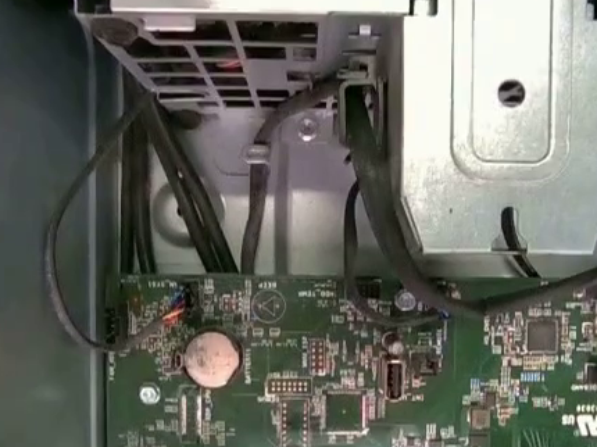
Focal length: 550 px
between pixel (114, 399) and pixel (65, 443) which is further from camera pixel (114, 399)
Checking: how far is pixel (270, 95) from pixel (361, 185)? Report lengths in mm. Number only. 75
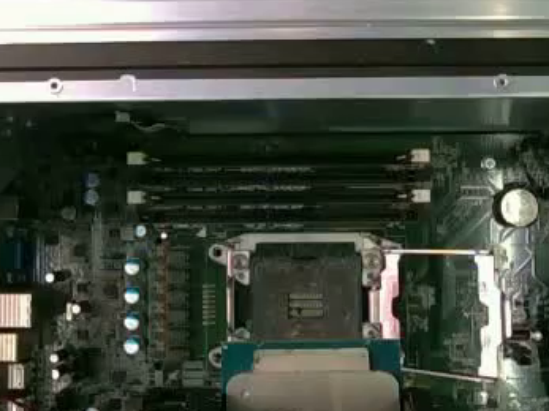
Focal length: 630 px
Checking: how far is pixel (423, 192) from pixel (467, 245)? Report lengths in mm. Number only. 43
